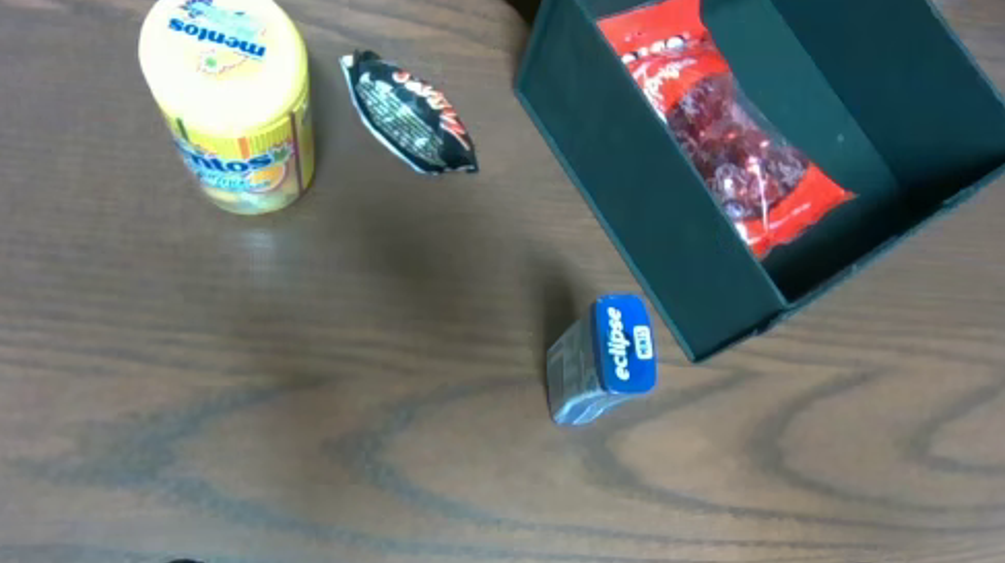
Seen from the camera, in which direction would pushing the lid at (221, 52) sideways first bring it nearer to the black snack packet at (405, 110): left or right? right
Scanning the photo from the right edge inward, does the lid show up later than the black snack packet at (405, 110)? yes
